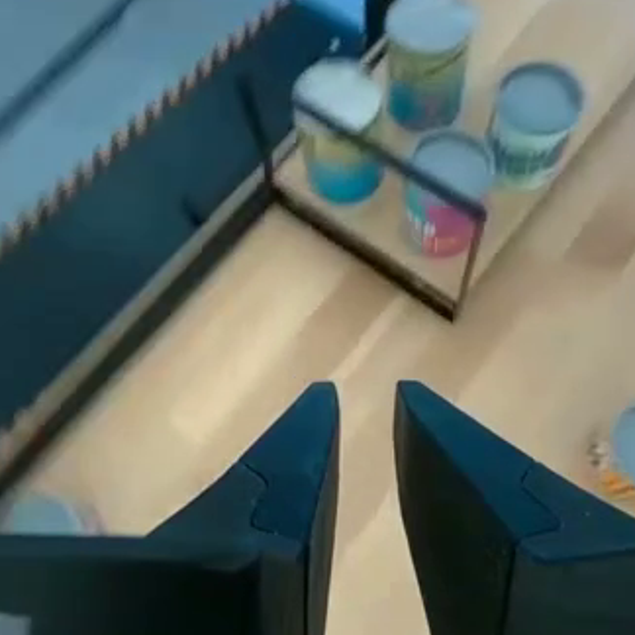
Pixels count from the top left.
How much more forward travel do the fingers need to be level with the smaller can seen at (338,87)?
[A] 25 centimeters
[B] 41 centimeters
Answer:
[B]
With a tolerance of 1.8 centimeters, is the gripper pointed at the smaller can seen at (338,87)?
[A] No
[B] Yes
Answer:
[A]
